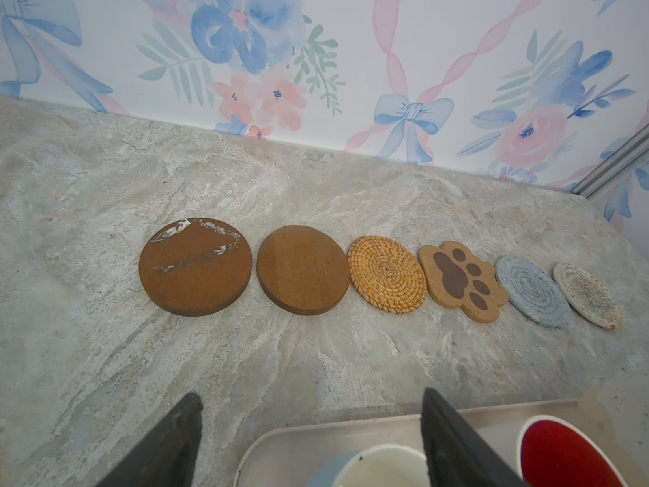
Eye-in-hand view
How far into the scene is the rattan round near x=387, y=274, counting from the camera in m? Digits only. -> 0.340
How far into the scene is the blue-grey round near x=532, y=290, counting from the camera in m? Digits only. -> 0.386
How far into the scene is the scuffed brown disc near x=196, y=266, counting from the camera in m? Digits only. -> 0.276
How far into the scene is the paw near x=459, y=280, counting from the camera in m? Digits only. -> 0.362
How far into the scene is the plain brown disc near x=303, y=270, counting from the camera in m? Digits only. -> 0.306
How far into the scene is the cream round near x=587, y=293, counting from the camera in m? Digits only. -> 0.411
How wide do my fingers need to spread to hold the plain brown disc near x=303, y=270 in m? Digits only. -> 0.107
